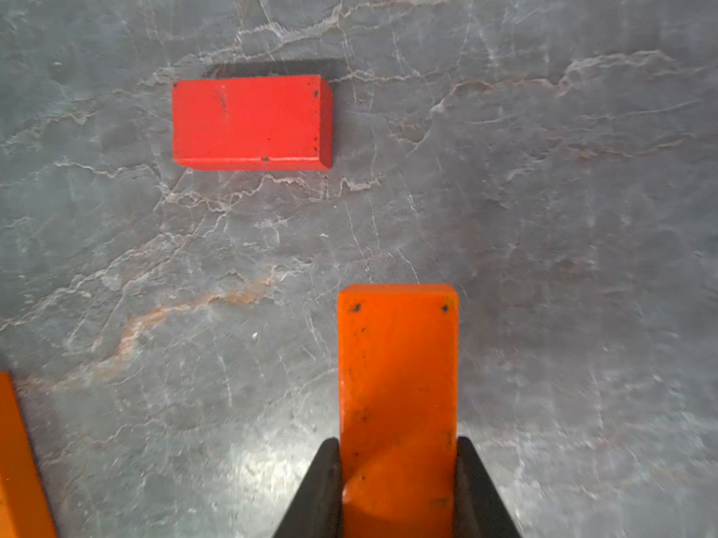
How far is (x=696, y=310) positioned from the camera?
4.64 inches

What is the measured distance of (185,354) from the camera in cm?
17.0

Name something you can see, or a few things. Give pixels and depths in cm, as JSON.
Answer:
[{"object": "orange block", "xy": [398, 356], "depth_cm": 8.1}]

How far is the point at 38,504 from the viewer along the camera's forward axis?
0.609 feet

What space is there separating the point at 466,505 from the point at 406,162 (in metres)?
0.11

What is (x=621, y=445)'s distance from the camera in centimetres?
12.6

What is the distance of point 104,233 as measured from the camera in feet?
0.58

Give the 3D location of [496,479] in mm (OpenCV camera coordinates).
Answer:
(59, 84, 138)

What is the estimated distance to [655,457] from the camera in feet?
0.40

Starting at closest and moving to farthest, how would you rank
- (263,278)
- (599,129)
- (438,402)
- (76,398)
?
(438,402)
(599,129)
(263,278)
(76,398)

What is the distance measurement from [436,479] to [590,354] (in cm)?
9.0

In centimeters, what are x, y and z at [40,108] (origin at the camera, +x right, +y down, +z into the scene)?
(-15.0, -7.1, 18.3)

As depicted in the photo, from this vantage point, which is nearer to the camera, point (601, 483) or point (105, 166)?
point (601, 483)

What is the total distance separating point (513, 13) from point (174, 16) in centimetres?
14.7

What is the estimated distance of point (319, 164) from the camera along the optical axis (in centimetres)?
13.9

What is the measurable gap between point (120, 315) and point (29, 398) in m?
0.07

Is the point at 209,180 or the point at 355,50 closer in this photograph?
the point at 355,50

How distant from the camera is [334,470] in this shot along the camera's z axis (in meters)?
0.08
